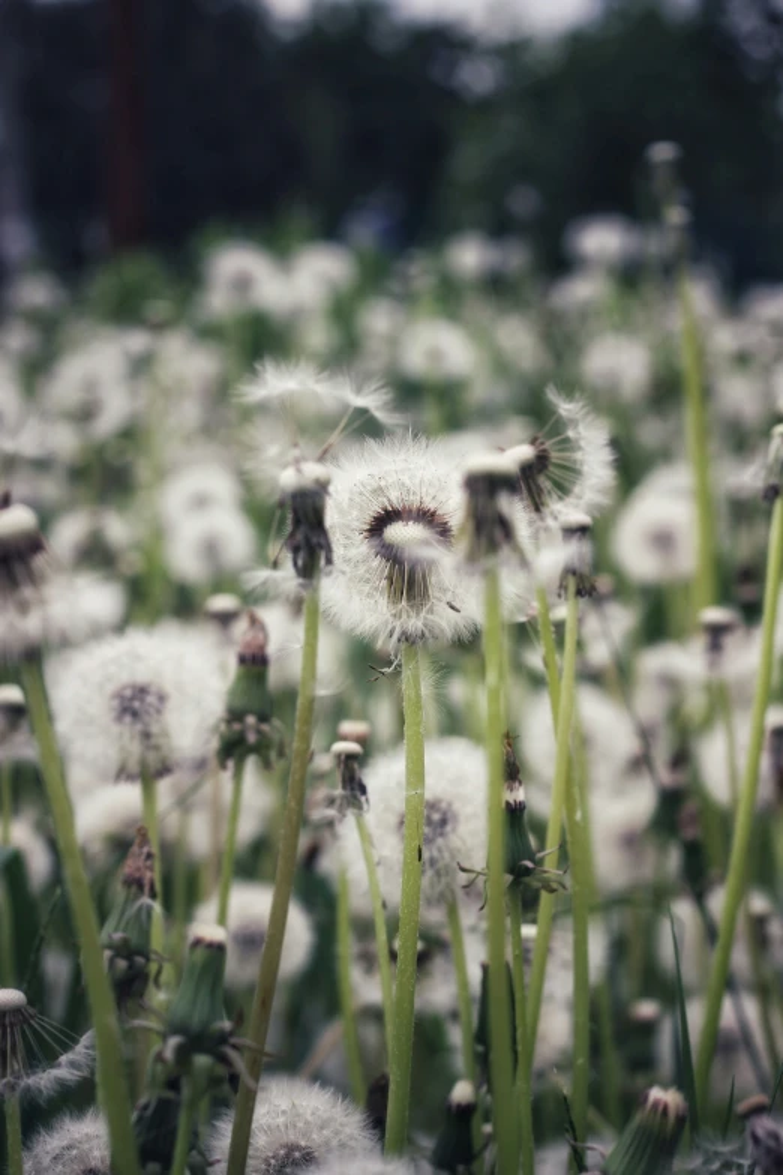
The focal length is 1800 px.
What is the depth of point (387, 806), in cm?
46.2
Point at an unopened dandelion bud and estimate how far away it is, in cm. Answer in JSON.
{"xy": [131, 923], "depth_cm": 38.6}
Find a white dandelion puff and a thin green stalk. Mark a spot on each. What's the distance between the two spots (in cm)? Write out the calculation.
White dandelion puff: at (398, 546), depth ≈ 37.6 cm
Thin green stalk: at (408, 907), depth ≈ 37.4 cm
Offset across the image ≈ 7.5 cm
Depth offset = 37.6 − 37.4 = 0.2 cm
Straight-line distance = √(offset across the image² + depth offset²) = √(7.5² + 0.2²) = 7.5 cm
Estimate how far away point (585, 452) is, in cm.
40.4
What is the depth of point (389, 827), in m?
0.46
